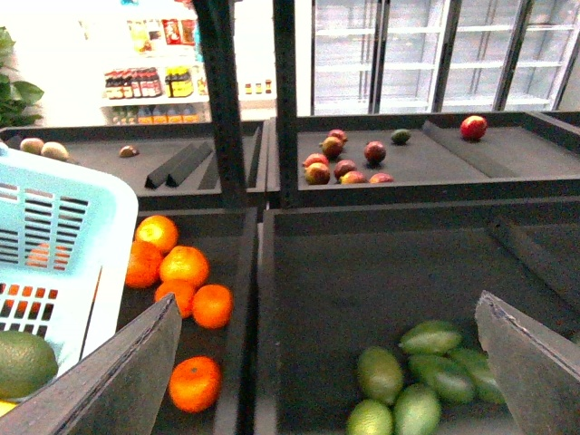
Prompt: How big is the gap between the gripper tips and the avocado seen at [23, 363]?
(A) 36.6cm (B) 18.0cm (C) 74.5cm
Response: A

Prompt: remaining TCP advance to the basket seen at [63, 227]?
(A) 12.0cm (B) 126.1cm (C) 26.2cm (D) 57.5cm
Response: C

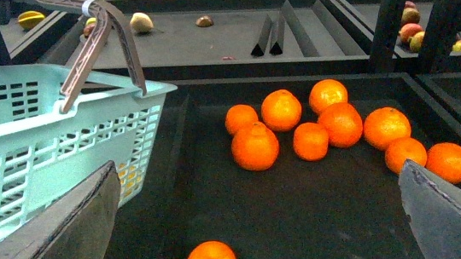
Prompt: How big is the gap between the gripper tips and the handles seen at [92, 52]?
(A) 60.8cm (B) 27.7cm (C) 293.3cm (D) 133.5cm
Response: B

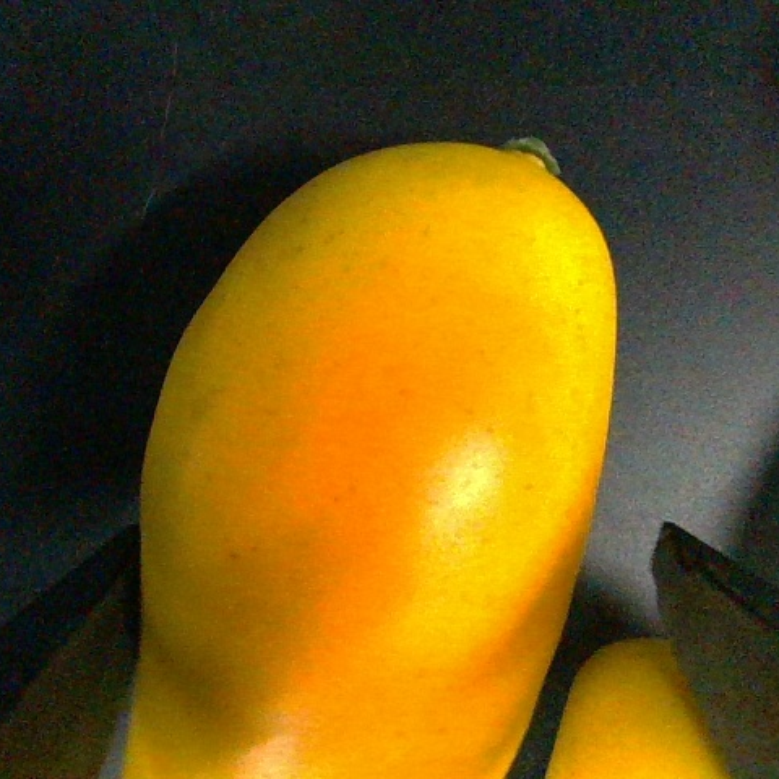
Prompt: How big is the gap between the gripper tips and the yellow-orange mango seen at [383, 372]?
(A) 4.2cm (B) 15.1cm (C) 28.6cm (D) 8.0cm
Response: A

